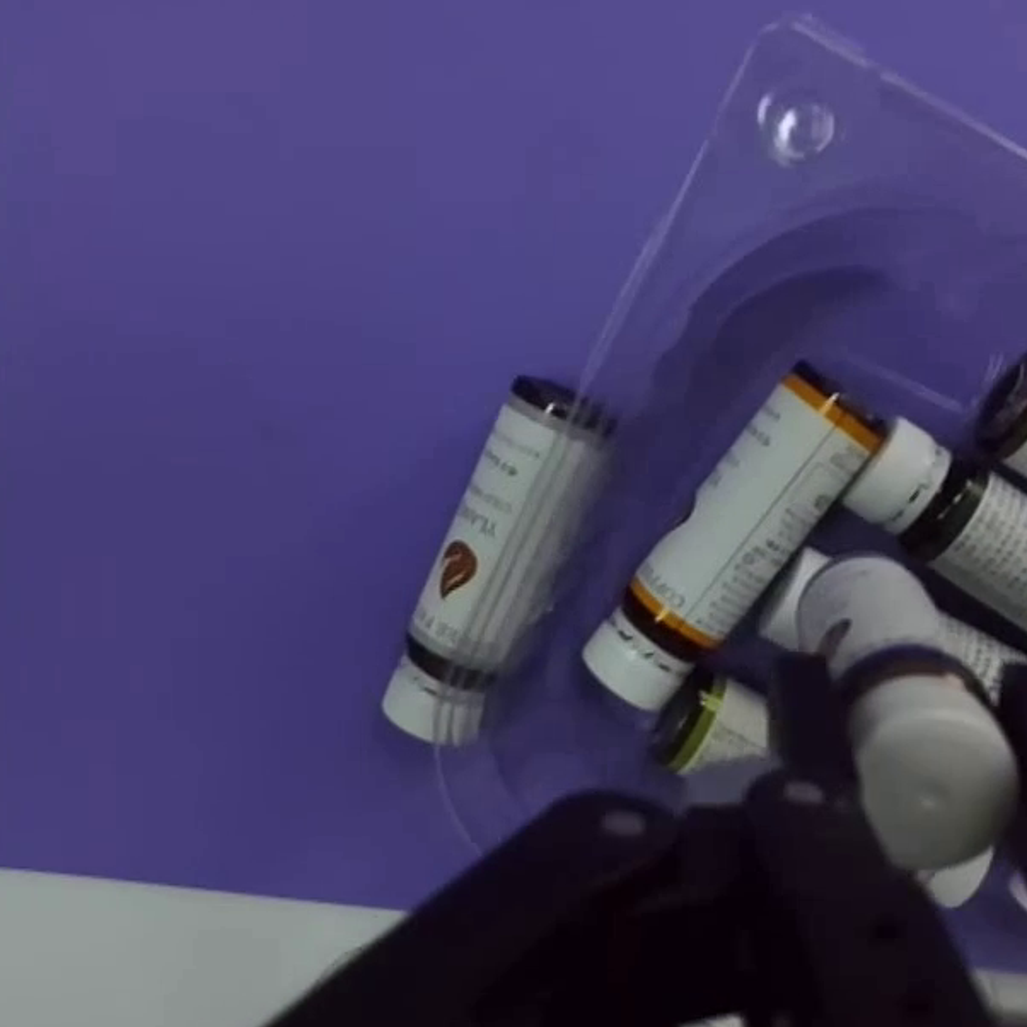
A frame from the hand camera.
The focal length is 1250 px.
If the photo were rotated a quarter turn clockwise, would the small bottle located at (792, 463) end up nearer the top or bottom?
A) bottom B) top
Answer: A) bottom
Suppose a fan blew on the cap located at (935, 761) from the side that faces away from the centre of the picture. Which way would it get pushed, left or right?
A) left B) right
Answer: A) left
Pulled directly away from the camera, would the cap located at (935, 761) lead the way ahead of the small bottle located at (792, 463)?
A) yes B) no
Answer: B) no
